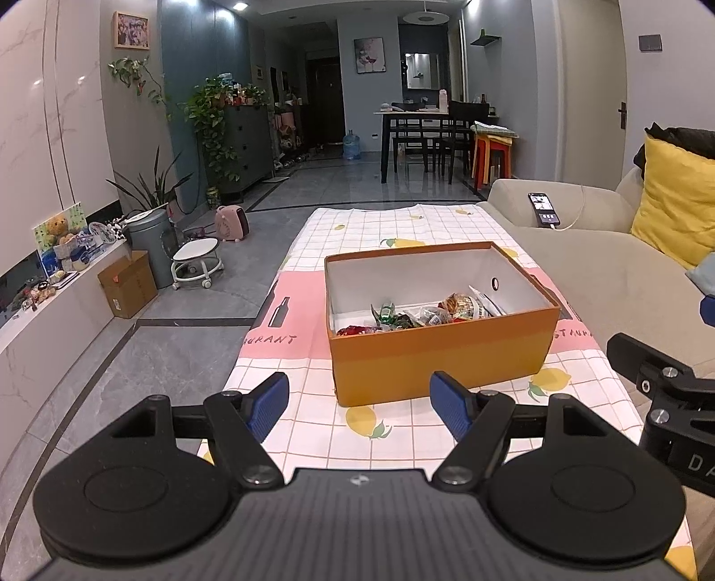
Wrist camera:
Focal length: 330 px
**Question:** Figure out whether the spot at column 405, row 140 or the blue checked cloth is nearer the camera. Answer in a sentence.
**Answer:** This image doesn't seem to have a blue checked cloth in it.

**Question:** Tell me the distance from the viewpoint to the cardboard carton at column 128, row 284. Answer in a sentence.
**Answer:** It's 1.33 m away.

**Question:** need distance the spot at column 308, row 225 to the spot at column 166, row 111
Answer in a sentence.
**Answer:** That's roughly 2.08 m.

**Question:** Locate a pink-and-white checked cloth with one point.
**Answer:** column 402, row 233

**Question:** If I'm looking through this camera, how far away is the charging phone? Answer in a sentence.
**Answer:** I'd estimate 0.95 m.

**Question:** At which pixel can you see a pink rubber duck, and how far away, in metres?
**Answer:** No pink rubber duck in view, so I can't say.

